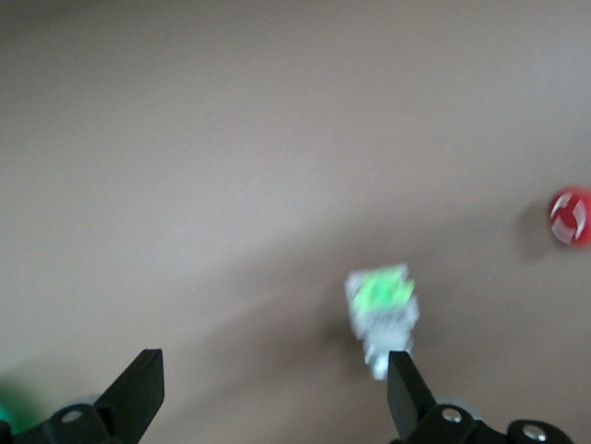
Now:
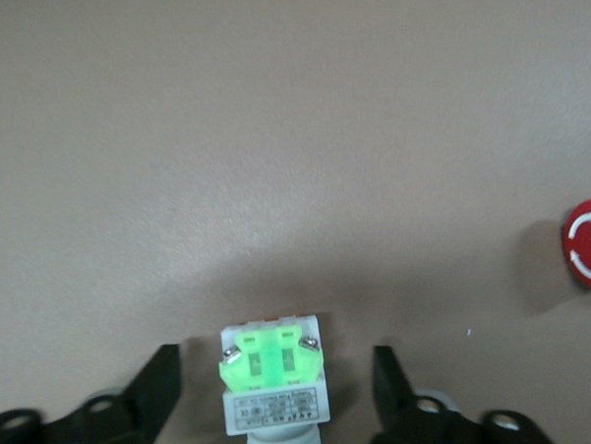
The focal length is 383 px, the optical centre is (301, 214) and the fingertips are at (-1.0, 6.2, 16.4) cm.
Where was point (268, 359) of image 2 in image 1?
[379, 292]
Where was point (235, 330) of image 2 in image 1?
[355, 278]
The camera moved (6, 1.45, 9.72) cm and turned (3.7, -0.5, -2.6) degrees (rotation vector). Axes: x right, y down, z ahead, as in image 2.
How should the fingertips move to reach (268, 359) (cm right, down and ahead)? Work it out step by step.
Match in image 1: (379, 292)
Lens distortion: small
Corrected for the turn = (379, 292) rotated by (-3.7, 0.5, 2.6) degrees = (379, 322)
Shift in x = 379 - 268 = 111 px
Pixels from centre = 379 - 301 = 78 px
Depth = (focal length * move right - pixels from centre * move ahead) / shift = (383 * 6 - 78 * 9.72) / 111 = (2298 - 758.16) / 111 = 1539.84 / 111 = 13.9 cm
Right of the camera = (x - centre x) * depth / focal length = (268 - 301) * 13.9 / 383 = -1.2 cm
Down from the camera = (y - centre y) * depth / focal length = (359 - 214) * 13.9 / 383 = 5.3 cm
From the fingertips = (right, down, depth) - fingertips = (-1.2, 5.3, 13.9) - (-1.0, 6.2, 16.4) = (-0.2, -0.9, -2.5) cm
If I closed now, would that point be between the fingertips? maybe
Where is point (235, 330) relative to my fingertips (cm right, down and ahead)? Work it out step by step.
Match in image 1: (355, 278)
Lens distortion: small
Corrected for the turn = (355, 278) rotated by (-3.7, 0.5, 2.6) degrees = (356, 306)
Shift in x = 356 - 235 = 121 px
Pixels from centre = 356 - 301 = 55 px
Depth = (focal length * move right - pixels from centre * move ahead) / shift = (383 * 6 - 55 * 9.72) / 121 = (2298 - 534.6) / 121 = 1763.4 / 121 = 14.6 cm
Right of the camera = (x - centre x) * depth / focal length = (235 - 301) * 14.6 / 383 = -2.5 cm
Down from the camera = (y - centre y) * depth / focal length = (330 - 214) * 14.6 / 383 = 4.4 cm
From the fingertips = (right, down, depth) - fingertips = (-2.5, 4.4, 14.6) - (-1.0, 6.2, 16.4) = (-1.5, -1.8, -1.8) cm
If I closed now, would that point be between the fingertips? no
